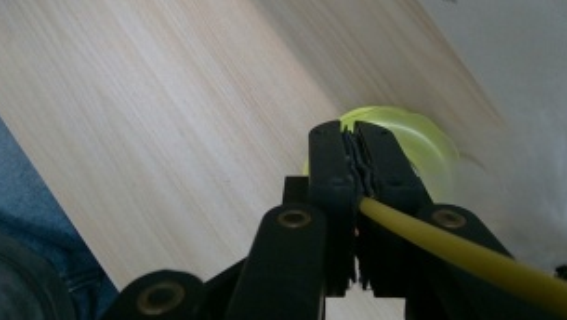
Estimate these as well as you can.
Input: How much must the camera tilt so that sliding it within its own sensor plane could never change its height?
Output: 7 degrees.
